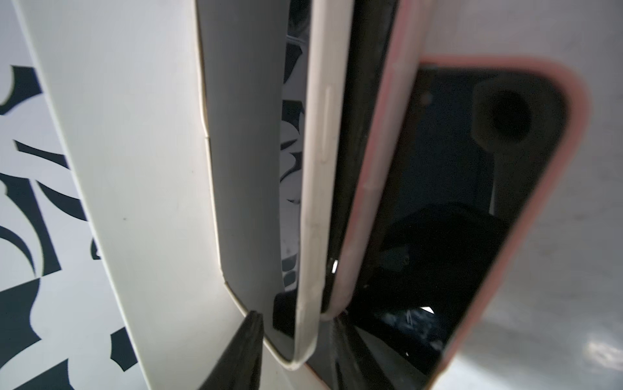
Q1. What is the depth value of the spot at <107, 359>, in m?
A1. The camera is 0.484m from the spot at <107, 359>.

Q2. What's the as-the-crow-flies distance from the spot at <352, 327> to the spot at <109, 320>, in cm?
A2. Somewhere around 63.4cm.

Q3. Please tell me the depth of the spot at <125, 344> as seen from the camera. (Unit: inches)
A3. It's roughly 19.9in from the lens.

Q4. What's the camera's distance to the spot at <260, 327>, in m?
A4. I'd estimate 0.089m.

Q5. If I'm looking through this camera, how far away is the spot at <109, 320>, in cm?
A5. The camera is 47.8cm from the spot at <109, 320>.

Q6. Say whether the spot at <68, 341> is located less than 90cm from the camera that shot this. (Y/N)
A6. Y

